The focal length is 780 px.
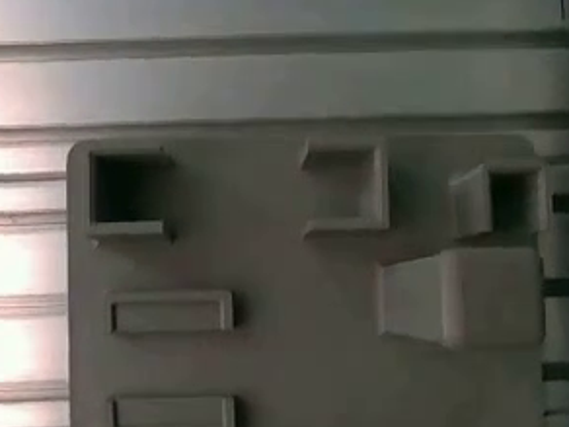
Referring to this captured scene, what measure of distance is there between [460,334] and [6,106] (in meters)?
0.245

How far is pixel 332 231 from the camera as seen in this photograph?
0.328 metres

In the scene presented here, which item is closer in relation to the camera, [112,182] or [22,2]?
[112,182]

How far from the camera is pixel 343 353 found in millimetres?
352

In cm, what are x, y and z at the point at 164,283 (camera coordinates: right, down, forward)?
(-5.5, 3.2, 34.9)

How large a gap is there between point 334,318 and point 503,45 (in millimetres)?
155

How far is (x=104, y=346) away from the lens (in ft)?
1.128

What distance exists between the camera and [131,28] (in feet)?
1.209

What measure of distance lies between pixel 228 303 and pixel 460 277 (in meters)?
0.143

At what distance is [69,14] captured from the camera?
36.7 centimetres

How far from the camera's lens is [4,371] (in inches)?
13.73

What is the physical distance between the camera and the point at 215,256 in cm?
35.2

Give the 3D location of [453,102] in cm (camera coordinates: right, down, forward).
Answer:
(8.0, -5.2, 37.5)

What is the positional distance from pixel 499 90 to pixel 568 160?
47 millimetres

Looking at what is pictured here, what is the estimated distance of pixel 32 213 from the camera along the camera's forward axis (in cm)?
36.0

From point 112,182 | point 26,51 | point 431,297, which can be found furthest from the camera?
point 26,51

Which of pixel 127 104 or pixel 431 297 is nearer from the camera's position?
pixel 431 297

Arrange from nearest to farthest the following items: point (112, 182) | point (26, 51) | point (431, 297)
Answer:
1. point (431, 297)
2. point (112, 182)
3. point (26, 51)

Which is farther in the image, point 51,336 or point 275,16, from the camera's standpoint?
point 275,16

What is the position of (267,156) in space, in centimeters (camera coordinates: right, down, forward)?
(-0.8, -2.5, 35.9)

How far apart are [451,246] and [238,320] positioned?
10.4 centimetres

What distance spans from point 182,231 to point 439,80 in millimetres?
141

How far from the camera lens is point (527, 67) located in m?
0.379
